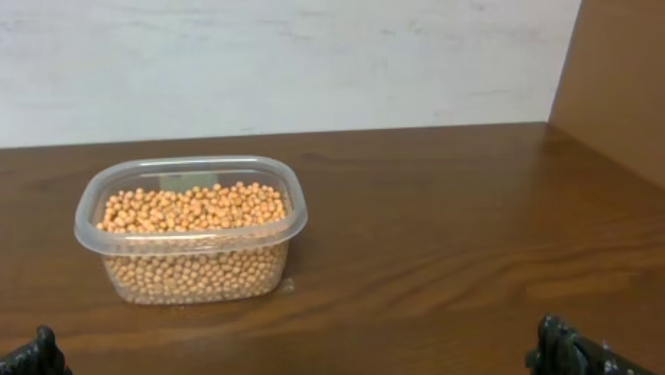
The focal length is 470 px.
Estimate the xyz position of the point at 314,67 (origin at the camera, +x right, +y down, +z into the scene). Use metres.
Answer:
(-0.024, -0.151, 0.601)

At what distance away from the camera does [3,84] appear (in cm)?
50.3

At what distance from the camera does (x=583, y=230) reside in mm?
461

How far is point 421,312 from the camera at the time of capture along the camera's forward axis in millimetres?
346

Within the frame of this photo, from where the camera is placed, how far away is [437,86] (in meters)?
0.662

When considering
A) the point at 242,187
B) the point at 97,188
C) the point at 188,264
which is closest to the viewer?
the point at 188,264

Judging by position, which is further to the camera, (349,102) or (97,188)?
(349,102)

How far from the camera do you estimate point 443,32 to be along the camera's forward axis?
0.629m

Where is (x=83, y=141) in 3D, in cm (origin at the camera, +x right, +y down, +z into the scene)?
(-30.9, -5.8, 55.8)

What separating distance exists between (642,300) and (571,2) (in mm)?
444

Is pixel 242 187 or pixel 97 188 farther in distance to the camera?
pixel 242 187

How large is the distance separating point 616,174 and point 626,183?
0.021 metres

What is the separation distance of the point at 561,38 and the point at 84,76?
24.62 inches

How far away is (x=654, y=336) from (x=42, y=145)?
25.01 inches

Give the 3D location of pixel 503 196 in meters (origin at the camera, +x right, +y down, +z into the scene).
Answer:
(0.179, 0.010, 0.512)

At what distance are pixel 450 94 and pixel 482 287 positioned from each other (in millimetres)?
366

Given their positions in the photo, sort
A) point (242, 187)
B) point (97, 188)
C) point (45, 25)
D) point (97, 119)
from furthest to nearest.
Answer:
point (97, 119) > point (45, 25) > point (242, 187) > point (97, 188)

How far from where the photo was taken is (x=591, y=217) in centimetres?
48.4

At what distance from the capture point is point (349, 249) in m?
0.408

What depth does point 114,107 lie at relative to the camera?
0.552 meters

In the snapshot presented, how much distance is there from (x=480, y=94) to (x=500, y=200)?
238 millimetres

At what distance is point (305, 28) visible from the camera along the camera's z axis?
1.889 ft

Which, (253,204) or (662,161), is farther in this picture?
(662,161)
